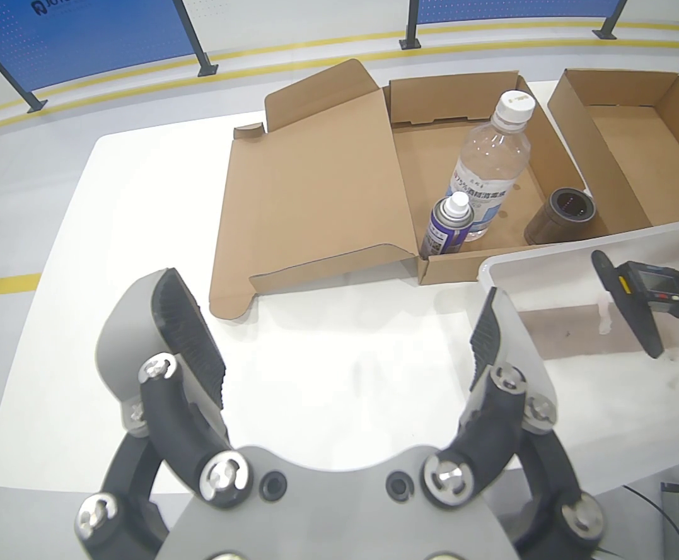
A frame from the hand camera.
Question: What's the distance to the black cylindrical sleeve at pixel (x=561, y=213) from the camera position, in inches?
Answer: 13.0 inches

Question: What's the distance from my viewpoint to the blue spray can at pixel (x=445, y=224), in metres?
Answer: 0.311 metres

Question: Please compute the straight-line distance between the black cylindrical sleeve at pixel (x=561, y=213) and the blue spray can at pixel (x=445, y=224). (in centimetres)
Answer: 14.2 centimetres

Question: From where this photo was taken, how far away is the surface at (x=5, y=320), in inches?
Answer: 51.7 inches

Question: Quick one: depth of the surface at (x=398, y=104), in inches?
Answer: 18.8 inches

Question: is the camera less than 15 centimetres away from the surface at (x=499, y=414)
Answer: yes

